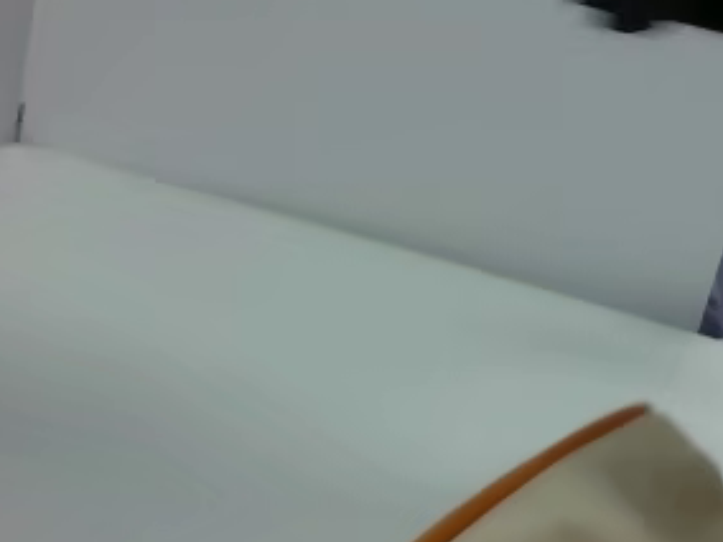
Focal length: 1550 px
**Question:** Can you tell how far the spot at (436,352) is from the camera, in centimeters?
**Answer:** 68.6 cm from the camera.

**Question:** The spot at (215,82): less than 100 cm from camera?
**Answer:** yes

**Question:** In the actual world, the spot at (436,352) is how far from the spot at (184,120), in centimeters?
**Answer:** Straight line: 24.2 cm.

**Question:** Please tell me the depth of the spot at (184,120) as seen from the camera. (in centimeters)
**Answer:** The spot at (184,120) sits about 85.2 cm away.

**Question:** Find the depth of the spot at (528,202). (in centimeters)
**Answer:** Roughly 82.3 cm from the viewpoint.

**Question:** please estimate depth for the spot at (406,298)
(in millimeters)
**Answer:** 749 mm.

